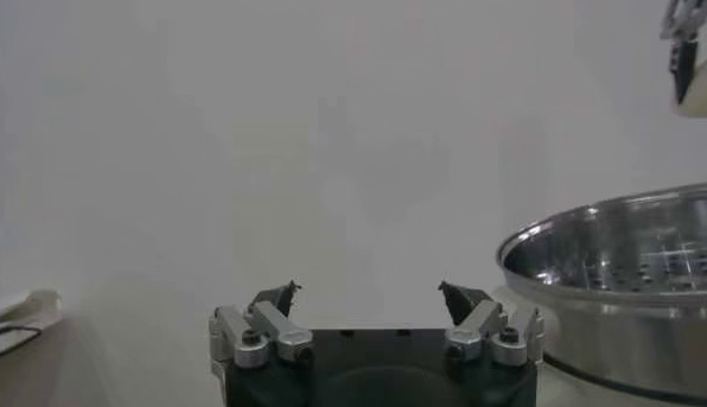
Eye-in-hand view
1. What is the range offset of the spot at (198, 145) behind the steamer at (631, 301)?
366 millimetres
2. For the spot at (590, 338) and the spot at (430, 170), whose distance to the camera is larger?
The spot at (430, 170)
3. How far does the steamer at (631, 301) sit from the spot at (411, 86)?
452 millimetres
4. Can you tell how far the spot at (447, 6) is from the camera?
610 millimetres
5. Now find how far the spot at (430, 170) is from the spot at (255, 267).
330 millimetres
6. Camera distance of the spot at (394, 16)?
609 millimetres
7. Estimate depth: the spot at (411, 86).
621 millimetres
